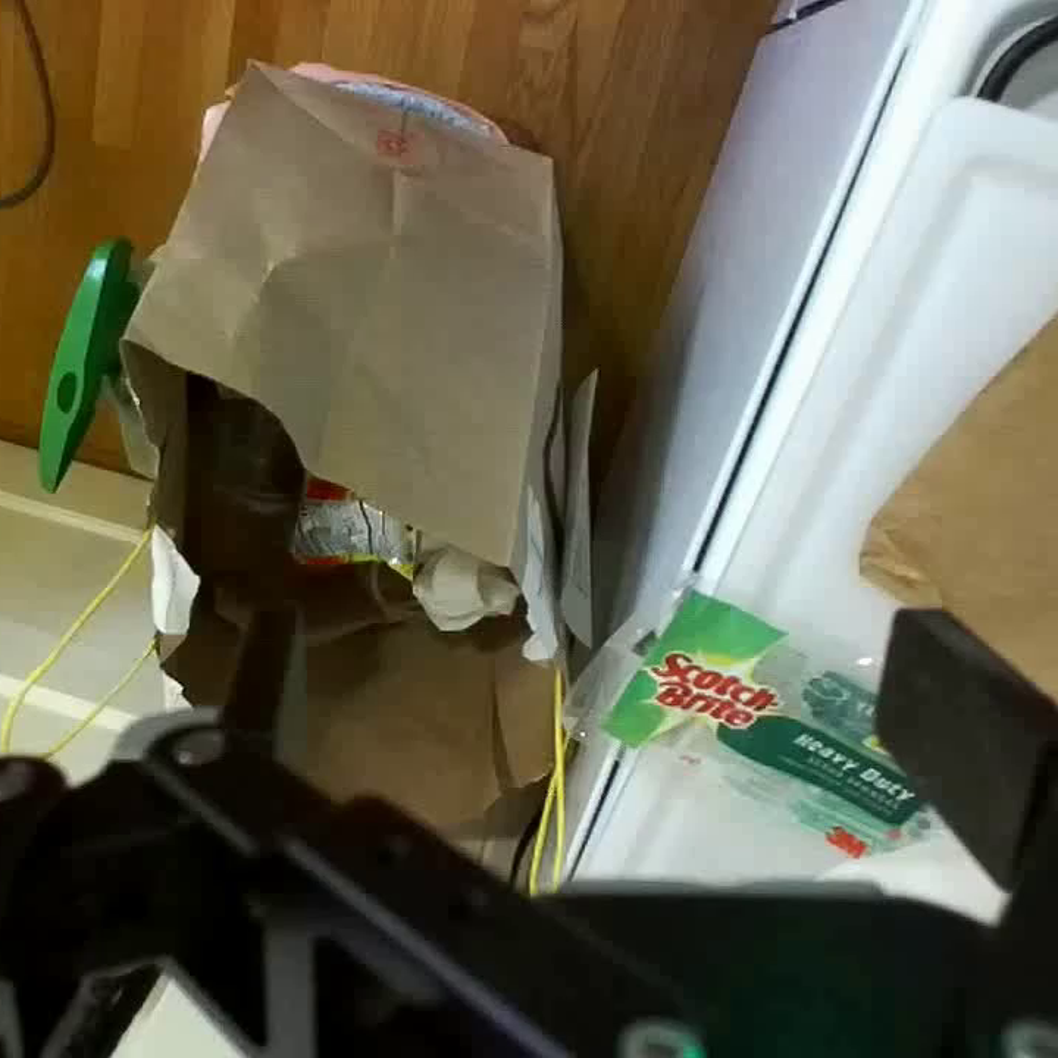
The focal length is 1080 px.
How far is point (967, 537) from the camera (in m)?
0.358
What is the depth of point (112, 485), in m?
1.517
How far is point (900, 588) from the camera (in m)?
0.372
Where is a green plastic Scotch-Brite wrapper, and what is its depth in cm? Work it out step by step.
Pixel: (733, 703)
Edges: (651, 648), (918, 838)
Size in the image = √((918 - 651)² + (838 - 648)²) = 328 px
Physical size ≈ 12.4 cm
Depth = focal length · physical size / size in the image = 1080 · 12.4 / 328 = 40.8 cm
